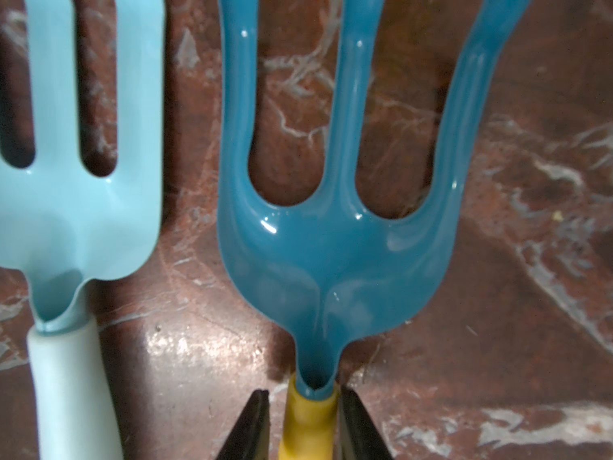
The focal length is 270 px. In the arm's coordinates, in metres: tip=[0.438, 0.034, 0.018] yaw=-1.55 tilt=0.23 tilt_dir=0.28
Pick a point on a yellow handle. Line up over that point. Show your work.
Yellow handle: pixel (303, 452)
Where the gripper would land: (303, 401)
Gap right in the image ~ 0.001 m
Gap up in the image ~ -0.013 m
Image right, in the arm's axes = (cos(yaw), sin(yaw)) = (cos(-1.55), sin(-1.55)) = (0.021, -1.000)
Image up, in the arm's axes = (-sin(yaw), cos(yaw)) = (1.000, 0.021)
Move = gap right * image right + gap up * image up = 0.001 * (0.021, -1.000) + (-0.013) * (1.000, 0.021) = (-0.013, -0.001) m
Target = tip + move = (0.438, 0.034) + (-0.013, -0.001) = (0.425, 0.033) m
Length of the move = sqrt((-0.013)**2 + (-0.001)**2) = 0.013 m
Lined up before moving (within 0.02 m)? 0.013 < 0.02, so yes
